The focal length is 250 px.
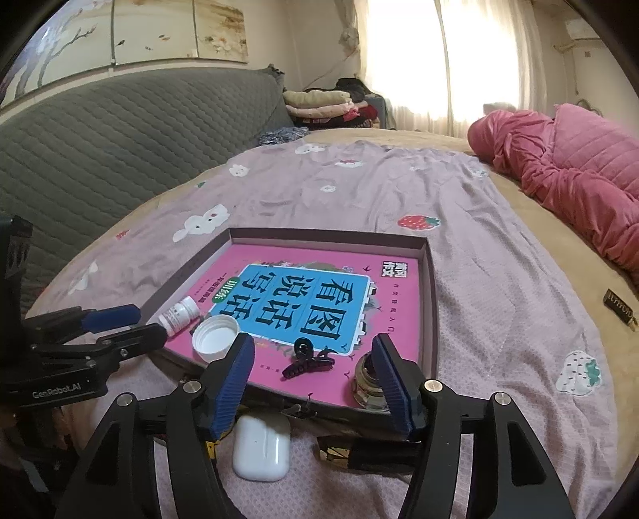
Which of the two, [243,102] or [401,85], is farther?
[401,85]

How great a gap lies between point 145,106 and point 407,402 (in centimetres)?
109.8

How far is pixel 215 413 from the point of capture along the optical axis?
0.07 m

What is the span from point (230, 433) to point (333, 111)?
193.7 cm

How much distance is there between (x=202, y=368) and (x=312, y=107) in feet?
6.36

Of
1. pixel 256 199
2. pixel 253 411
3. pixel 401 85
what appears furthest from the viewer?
pixel 401 85

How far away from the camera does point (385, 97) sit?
208.6 cm

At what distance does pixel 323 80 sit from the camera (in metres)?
2.12

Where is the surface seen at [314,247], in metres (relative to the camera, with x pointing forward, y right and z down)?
(0.343, -0.001, -0.036)

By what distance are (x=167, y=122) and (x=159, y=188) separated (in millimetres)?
289

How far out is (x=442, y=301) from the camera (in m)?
0.24

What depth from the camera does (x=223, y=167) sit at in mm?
736

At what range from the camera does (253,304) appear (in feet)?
0.88

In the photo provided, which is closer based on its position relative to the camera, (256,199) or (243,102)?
(256,199)

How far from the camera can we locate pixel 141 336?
0.438ft

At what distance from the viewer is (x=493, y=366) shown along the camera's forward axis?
17.3cm

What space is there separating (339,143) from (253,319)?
94.8cm

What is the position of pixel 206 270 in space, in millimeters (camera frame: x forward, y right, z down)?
(334, -157, -5)

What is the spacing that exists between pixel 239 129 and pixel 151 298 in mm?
1222

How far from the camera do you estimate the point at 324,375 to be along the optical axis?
18.8cm

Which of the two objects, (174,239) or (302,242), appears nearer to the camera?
(302,242)

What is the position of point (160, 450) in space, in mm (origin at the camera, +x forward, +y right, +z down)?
(137, -132, 151)

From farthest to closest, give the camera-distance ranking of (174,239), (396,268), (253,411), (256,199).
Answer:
1. (256,199)
2. (174,239)
3. (396,268)
4. (253,411)
